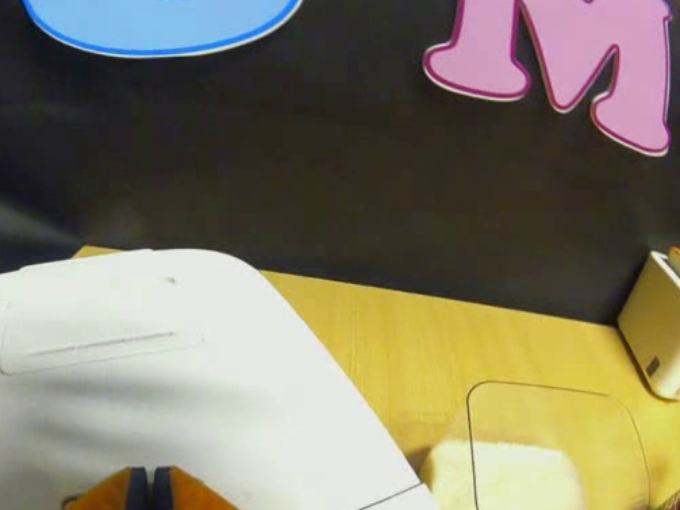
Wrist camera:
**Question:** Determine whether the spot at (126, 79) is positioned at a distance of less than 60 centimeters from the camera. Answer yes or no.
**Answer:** Yes.

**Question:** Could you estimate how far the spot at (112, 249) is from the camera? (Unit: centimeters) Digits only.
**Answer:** 58.4

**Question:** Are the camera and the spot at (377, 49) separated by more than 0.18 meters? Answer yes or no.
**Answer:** Yes.

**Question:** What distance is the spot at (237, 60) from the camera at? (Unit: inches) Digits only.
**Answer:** 15.2

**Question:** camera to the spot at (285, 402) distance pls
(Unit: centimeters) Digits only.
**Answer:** 19.9

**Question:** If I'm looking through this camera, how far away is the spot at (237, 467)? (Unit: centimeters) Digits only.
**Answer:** 15.7

